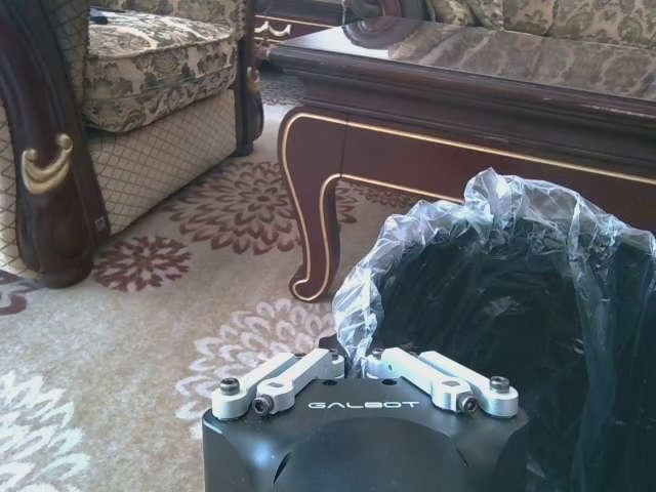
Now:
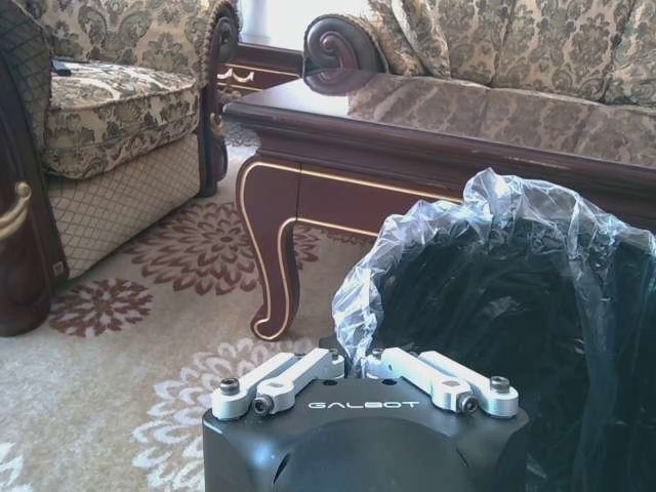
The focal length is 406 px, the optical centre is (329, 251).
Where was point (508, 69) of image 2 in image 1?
[568, 18]
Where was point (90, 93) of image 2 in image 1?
[127, 42]
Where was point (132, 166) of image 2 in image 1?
[170, 121]
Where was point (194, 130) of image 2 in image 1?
[230, 85]
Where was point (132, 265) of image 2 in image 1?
[171, 223]
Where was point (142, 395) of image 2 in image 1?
[184, 350]
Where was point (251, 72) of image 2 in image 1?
[288, 24]
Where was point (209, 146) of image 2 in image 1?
[246, 102]
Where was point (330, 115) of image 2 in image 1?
[380, 59]
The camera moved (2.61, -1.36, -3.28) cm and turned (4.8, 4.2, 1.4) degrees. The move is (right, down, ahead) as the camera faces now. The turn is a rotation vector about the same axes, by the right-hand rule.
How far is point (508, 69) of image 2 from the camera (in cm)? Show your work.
Match in image 1: (568, 18)
Lens distortion: small
Corrected for the turn = (568, 18) rotated by (-4.8, -4.2, -1.4) degrees = (516, 64)
Disparity in x = 516 - 508 = 8 px, too small to triangulate
Depth by eye ≈ 208.0 cm
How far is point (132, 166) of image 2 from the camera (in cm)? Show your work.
Match in image 1: (170, 121)
Lens distortion: small
Corrected for the turn = (170, 121) rotated by (-4.8, -4.2, -1.4) degrees = (136, 158)
Disparity in y = 158 - 166 = -8 px, too small to triangulate
Depth by eye ≈ 106.8 cm
